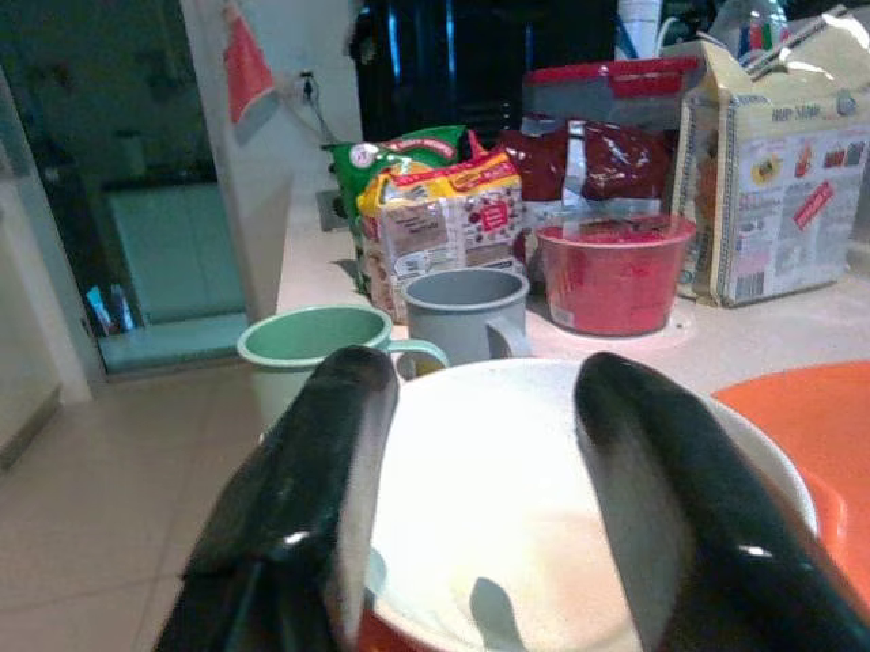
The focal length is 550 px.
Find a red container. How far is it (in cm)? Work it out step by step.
Pixel: (612, 279)
Edge pixels: (547, 286), (678, 271)
Apparent size = sqrt((678 - 547)**2 + (286 - 271)**2) = 132 px
True size ~ 10.4 cm
Distance from the camera = focal length * true size / apparent size = 550 * 10.4 / 132 = 43.3 cm
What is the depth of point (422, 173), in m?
0.516
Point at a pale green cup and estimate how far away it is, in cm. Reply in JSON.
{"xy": [286, 345], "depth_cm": 33.2}
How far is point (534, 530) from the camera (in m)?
0.239
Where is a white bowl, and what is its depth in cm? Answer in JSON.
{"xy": [487, 495], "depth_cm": 25.0}
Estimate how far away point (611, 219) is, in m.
0.497
